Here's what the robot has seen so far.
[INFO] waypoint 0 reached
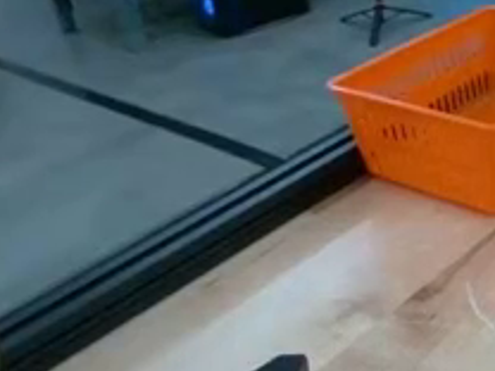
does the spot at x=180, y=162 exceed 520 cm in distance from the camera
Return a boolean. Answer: false
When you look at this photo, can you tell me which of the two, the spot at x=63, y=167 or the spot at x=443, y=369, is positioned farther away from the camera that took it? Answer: the spot at x=63, y=167
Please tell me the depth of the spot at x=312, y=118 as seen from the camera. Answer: 253.8 cm
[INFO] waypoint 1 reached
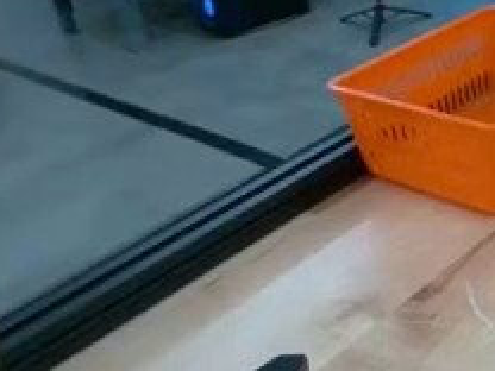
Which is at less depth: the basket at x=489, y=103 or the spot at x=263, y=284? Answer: the spot at x=263, y=284
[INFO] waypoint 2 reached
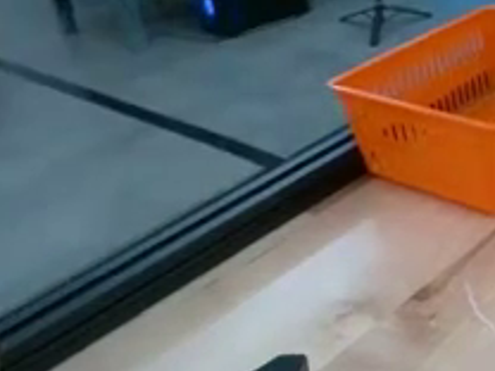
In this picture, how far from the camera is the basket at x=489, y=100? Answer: 47.8 cm
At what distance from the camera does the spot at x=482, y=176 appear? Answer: 36.2 cm
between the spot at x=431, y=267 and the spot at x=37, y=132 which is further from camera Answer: the spot at x=37, y=132
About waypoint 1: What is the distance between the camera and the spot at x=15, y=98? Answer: 315.3 cm
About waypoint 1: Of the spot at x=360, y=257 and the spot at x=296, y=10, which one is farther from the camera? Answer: the spot at x=296, y=10
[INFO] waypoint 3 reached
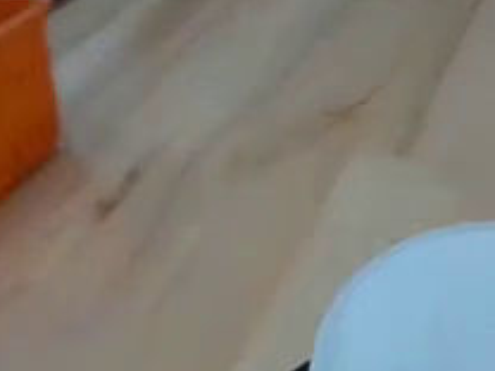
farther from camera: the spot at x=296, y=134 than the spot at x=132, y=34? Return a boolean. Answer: false
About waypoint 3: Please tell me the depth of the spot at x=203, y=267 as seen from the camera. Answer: 25.6 cm
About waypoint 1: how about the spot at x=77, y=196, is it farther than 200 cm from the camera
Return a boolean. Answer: true
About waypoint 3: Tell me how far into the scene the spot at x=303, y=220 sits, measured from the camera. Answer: 26.5 cm
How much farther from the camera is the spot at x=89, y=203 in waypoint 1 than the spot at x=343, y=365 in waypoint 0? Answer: 199.9 cm
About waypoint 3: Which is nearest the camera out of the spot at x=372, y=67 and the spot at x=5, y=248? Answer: the spot at x=5, y=248
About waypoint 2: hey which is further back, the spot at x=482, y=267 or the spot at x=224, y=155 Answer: the spot at x=224, y=155
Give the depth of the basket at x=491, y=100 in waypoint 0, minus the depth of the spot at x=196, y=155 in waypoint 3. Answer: 16.3 cm
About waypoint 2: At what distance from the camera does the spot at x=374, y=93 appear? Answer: 42.2 cm
